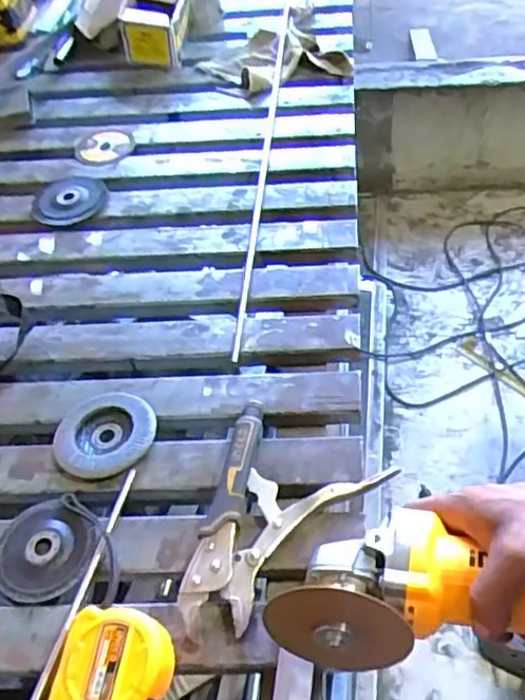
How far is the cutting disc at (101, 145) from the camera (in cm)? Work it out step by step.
Opposite edges: (74, 155), (134, 140)
Real size parallel to the image plane ≈ 8.7 cm
Apparent size = sqrt((134 - 74)^2 + (155 - 140)^2) = 62 px
Focal length ≈ 670 px
Depth = focal length * real size / apparent size = 670 * 8.7 / 62 = 94.0 cm
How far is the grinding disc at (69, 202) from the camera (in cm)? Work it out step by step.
Opposite edges: (31, 212), (108, 193)
Real size parallel to the image plane ≈ 10.2 cm
Apparent size = sqrt((108 - 31)^2 + (212 - 193)^2) = 79 px
Depth = focal length * real size / apparent size = 670 * 10.2 / 79 = 86.5 cm
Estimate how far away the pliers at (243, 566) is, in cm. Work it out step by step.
Opposite edges: (187, 634), (399, 469)
Real size parallel to the image plane ≈ 23.3 cm
Apparent size = sqrt((399 - 187)^2 + (634 - 469)^2) = 269 px
Depth = focal length * real size / apparent size = 670 * 23.3 / 269 = 58.0 cm
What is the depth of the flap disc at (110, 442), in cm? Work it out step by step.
Opposite edges: (53, 436), (155, 436)
Real size parallel to the image plane ≈ 9.8 cm
Apparent size = 155 - 53 = 102 px
Depth = focal length * real size / apparent size = 670 * 9.8 / 102 = 64.4 cm
